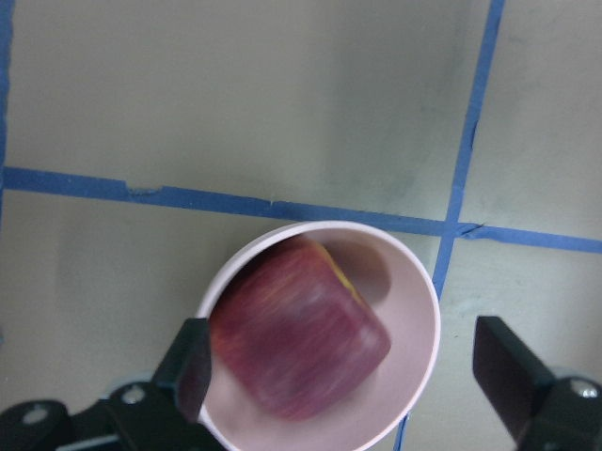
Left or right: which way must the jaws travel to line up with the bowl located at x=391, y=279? Right.
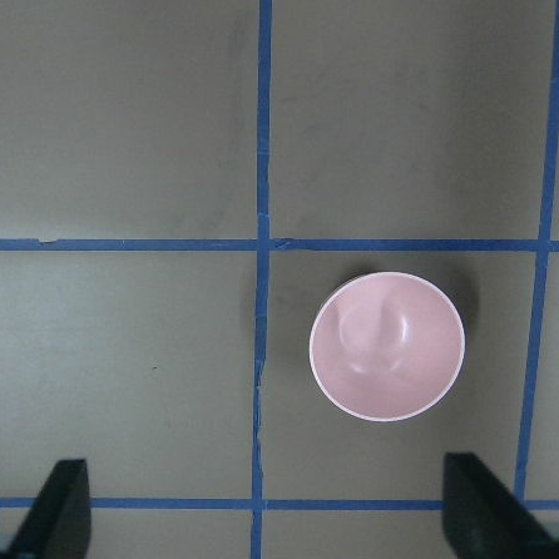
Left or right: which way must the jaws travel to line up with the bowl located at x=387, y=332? Right.
